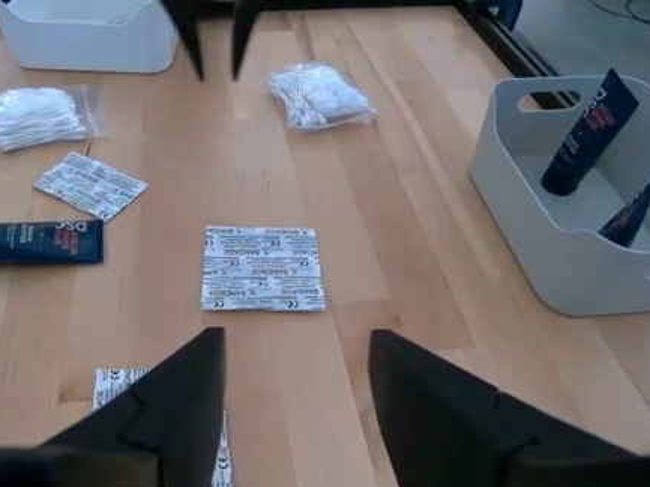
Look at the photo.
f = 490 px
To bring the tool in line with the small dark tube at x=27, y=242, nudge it left.
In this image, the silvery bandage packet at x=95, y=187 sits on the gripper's left.
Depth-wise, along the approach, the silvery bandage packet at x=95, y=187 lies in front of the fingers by 0.334 metres.
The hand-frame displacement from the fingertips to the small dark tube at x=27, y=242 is 0.183 metres left, 0.054 metres down and 0.253 metres forward.
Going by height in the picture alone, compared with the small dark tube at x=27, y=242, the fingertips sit lower.
